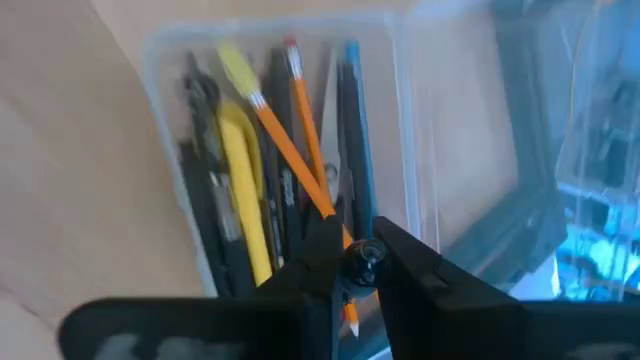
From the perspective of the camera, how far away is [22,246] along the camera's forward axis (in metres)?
0.131

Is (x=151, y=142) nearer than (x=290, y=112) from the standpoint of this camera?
Yes

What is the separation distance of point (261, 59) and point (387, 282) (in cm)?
12.8

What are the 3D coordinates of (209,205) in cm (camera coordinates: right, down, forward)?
(-5.4, 1.3, 15.8)

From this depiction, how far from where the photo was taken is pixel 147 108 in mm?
144

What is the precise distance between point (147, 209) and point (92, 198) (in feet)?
0.073

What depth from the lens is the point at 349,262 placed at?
0.083 metres

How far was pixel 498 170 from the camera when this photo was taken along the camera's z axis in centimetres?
27.2

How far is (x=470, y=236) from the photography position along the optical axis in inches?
10.66

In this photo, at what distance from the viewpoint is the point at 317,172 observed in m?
0.173

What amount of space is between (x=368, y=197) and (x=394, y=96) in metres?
0.067

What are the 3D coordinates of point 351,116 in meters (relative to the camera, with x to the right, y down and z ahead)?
(0.019, -0.037, 0.190)

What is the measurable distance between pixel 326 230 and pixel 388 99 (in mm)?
140

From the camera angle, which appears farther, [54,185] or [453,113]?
[453,113]

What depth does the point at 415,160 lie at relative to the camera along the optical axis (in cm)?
22.7

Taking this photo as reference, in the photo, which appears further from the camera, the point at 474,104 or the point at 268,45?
the point at 474,104

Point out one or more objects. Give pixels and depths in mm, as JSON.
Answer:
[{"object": "orange pencil", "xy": [301, 161], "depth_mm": 162}]

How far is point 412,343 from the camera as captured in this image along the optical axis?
0.068 m
